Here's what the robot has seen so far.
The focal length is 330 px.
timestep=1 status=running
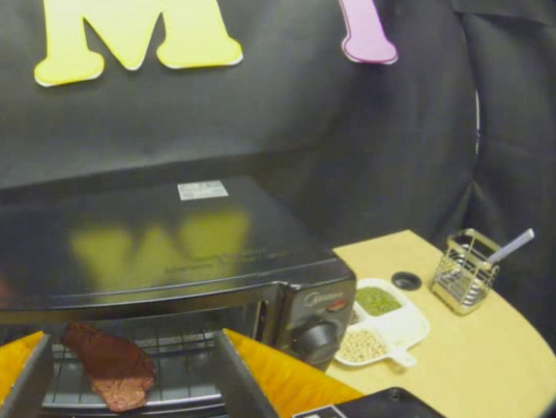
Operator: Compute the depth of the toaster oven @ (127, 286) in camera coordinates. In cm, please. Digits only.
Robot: 17.6
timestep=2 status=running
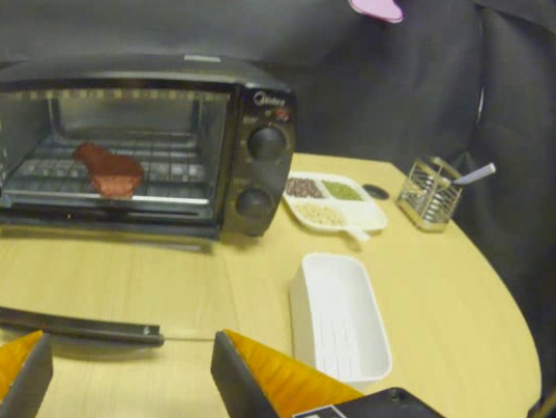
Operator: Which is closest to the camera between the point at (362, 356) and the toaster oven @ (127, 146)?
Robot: point at (362, 356)
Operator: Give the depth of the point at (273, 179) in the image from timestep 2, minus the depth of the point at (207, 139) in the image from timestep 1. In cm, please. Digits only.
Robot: -19.5
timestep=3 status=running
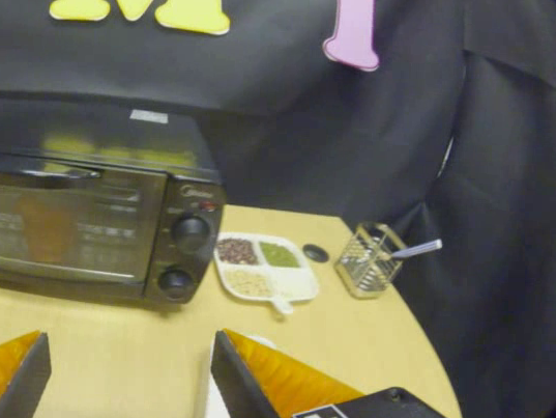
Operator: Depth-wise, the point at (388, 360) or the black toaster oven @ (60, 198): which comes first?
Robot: black toaster oven @ (60, 198)
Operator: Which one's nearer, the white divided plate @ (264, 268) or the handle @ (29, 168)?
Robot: handle
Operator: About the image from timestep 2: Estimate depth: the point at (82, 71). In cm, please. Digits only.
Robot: 25.9
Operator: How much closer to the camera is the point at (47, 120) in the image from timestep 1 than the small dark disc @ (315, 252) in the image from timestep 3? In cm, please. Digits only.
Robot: 19.7
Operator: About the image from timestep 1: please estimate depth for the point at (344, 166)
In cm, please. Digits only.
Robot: 68.8
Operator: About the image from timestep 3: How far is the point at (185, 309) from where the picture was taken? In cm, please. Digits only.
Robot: 38.9
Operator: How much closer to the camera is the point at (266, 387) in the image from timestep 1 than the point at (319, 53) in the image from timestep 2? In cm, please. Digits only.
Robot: 57.5
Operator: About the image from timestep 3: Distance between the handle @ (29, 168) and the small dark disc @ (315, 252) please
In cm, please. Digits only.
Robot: 49.7
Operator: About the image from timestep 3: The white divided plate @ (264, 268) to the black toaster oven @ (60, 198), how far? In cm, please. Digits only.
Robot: 32.0
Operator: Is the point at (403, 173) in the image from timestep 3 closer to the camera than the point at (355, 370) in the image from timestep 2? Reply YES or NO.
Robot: NO
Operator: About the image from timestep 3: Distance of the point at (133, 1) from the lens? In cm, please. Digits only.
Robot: 48.1
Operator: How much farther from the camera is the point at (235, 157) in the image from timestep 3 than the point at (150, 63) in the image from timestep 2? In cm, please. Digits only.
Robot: 40.0
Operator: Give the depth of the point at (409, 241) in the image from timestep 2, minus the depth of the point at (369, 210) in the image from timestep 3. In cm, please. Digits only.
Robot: -45.0
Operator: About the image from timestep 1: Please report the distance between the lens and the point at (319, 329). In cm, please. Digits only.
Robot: 21.7
